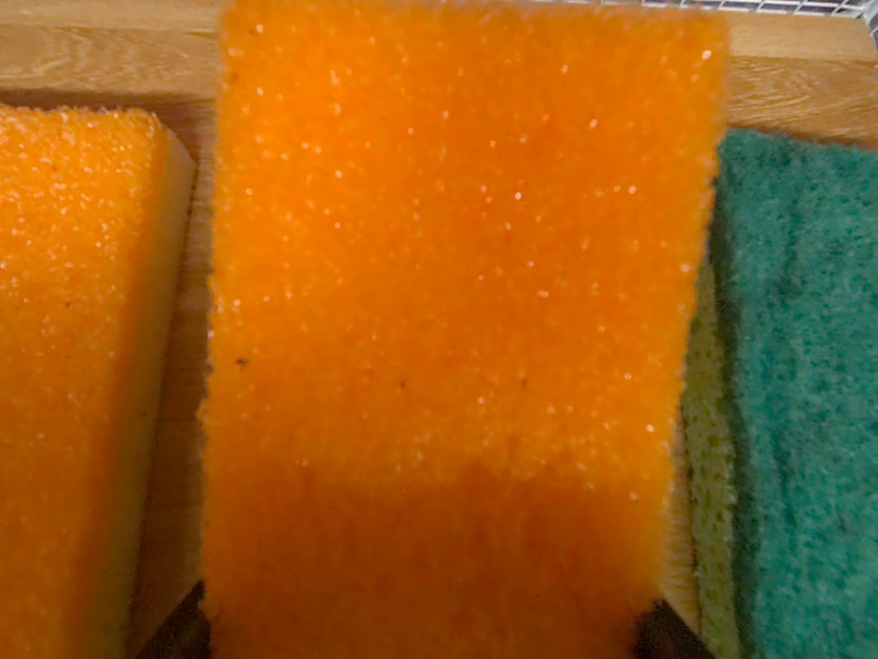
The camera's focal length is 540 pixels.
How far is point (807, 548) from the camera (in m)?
0.10
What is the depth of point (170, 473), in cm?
11.5
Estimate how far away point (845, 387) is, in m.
0.11
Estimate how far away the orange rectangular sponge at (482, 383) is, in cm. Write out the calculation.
Physical span ≈ 5.8 cm
Endpoints: (212, 368), (679, 395)
Span in the image = sqrt((679 - 212)^2 + (395 - 368)^2) = 468 px
Depth = focal length * physical span / span in the image = 540 * 5.8 / 468 = 6.7 cm
